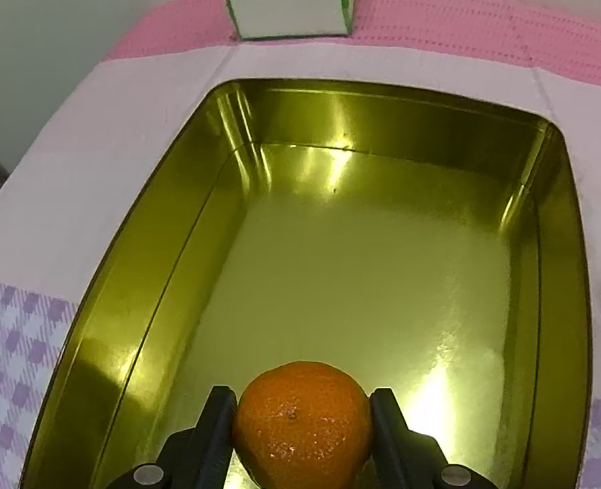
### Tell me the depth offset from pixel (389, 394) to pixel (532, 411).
2.7 cm.

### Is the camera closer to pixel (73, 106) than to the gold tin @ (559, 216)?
No.

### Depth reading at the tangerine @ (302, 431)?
9.4 cm.

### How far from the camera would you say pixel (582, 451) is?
8.3 cm.

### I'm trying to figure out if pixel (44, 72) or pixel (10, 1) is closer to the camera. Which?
Pixel (10, 1).

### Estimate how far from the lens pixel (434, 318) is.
16.4 cm.

